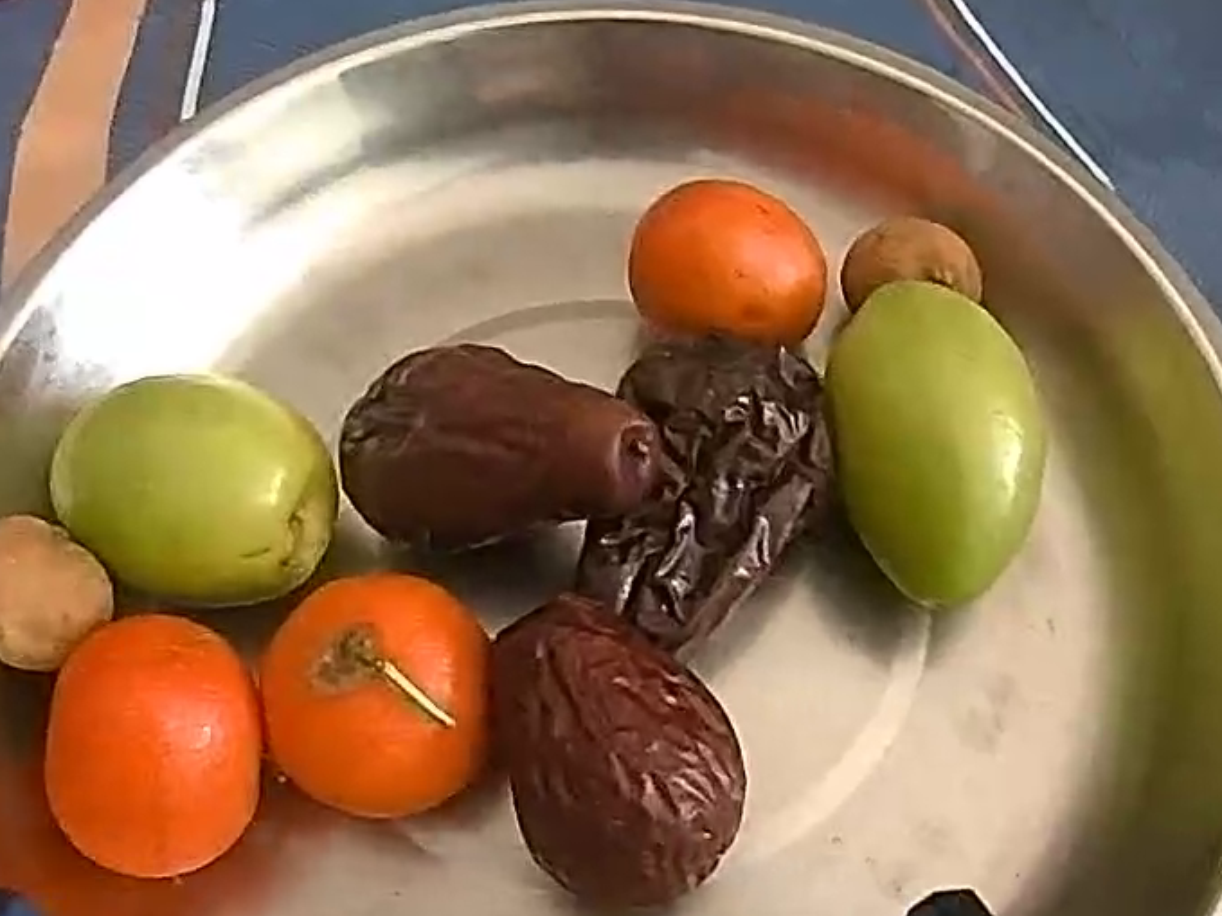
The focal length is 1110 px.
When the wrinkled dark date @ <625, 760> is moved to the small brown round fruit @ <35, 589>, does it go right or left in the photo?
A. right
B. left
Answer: B
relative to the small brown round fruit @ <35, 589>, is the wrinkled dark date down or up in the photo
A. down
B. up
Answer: A
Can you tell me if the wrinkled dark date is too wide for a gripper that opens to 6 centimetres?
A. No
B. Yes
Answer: A
